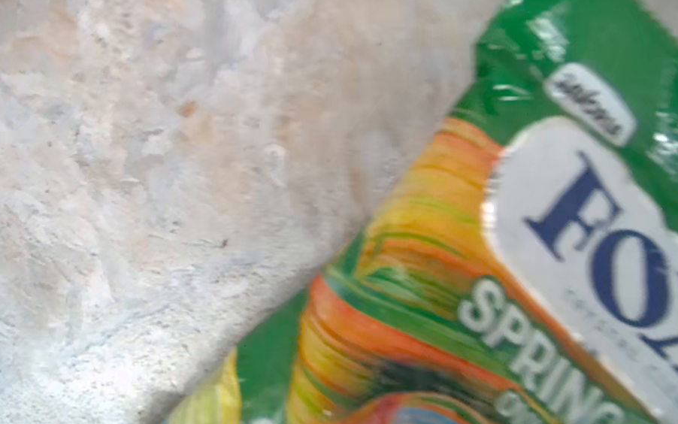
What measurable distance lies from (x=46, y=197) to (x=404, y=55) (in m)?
0.106

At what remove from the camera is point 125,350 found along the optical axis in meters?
0.146

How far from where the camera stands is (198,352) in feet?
0.476

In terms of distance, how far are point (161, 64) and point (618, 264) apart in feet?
0.403

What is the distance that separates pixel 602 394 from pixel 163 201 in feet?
0.385

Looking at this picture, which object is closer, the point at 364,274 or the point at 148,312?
the point at 364,274

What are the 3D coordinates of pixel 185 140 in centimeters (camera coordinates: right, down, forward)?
(-4.2, -1.9, 13.8)

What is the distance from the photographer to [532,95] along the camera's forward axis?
112mm

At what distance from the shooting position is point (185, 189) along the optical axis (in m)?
0.140

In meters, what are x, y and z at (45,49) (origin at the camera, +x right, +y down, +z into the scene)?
(-0.081, -0.042, 0.137)

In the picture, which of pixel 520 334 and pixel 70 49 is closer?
pixel 520 334

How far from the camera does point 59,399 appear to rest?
149 mm

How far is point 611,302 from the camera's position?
0.113 metres

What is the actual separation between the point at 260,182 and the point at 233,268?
2.4 centimetres

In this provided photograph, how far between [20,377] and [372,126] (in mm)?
121

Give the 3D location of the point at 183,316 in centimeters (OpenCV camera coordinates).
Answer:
(-4.4, 2.7, 14.4)

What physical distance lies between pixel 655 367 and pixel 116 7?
0.516 ft

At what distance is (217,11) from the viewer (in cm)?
13.4

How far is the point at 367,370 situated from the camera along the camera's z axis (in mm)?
111

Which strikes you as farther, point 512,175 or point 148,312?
point 148,312

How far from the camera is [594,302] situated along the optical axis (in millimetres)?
112
